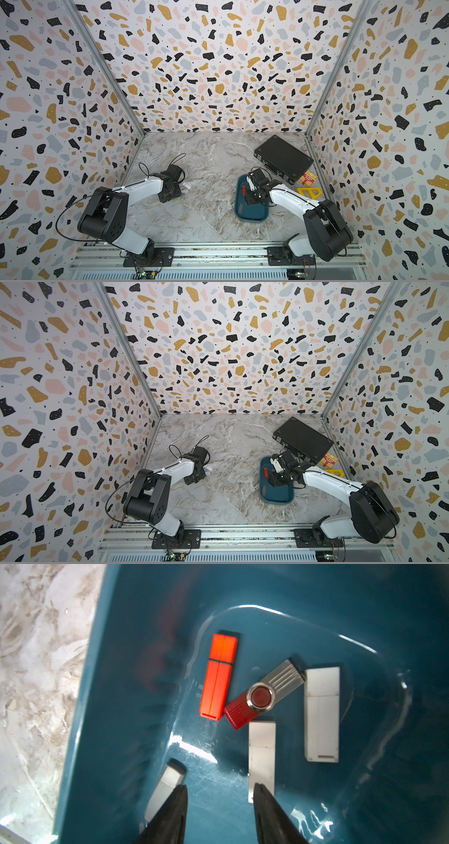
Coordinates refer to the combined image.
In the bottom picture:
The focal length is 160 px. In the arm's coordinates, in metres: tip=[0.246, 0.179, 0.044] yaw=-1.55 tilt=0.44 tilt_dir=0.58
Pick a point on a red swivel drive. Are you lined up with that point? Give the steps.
Red swivel drive: pixel (262, 695)
Going straight down, the gripper lands at: (231, 770)
Error right in the image ≈ 0.022 m
Error up in the image ≈ 0.056 m
Image right, in the arm's axes = (cos(yaw), sin(yaw)) = (cos(-1.55), sin(-1.55)) = (0.021, -1.000)
Image up, in the arm's axes = (-sin(yaw), cos(yaw)) = (1.000, 0.021)
Move = error right × image right + error up × image up = 0.022 × (0.021, -1.000) + 0.056 × (1.000, 0.021) = (0.056, -0.021) m
Target = tip + move = (0.246, 0.179) + (0.056, -0.021) = (0.302, 0.158) m
Length of the move = √(0.056² + (-0.021)²) = 0.060 m
Lined up (within 0.02 m)? 0.060 ≥ 0.02, so no
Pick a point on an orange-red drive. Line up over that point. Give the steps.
Orange-red drive: pixel (218, 677)
Going straight down, the gripper lands at: (231, 770)
Error right in the image ≈ -0.008 m
Error up in the image ≈ 0.066 m
Image right, in the arm's axes = (cos(yaw), sin(yaw)) = (cos(-1.55), sin(-1.55)) = (0.021, -1.000)
Image up, in the arm's axes = (-sin(yaw), cos(yaw)) = (1.000, 0.021)
Move = error right × image right + error up × image up = -0.008 × (0.021, -1.000) + 0.066 × (1.000, 0.021) = (0.066, 0.009) m
Target = tip + move = (0.246, 0.179) + (0.066, 0.009) = (0.312, 0.188) m
Length of the move = √(0.066² + 0.009²) = 0.067 m
Lined up before moving (within 0.02 m)? 0.067 ≥ 0.02, so no
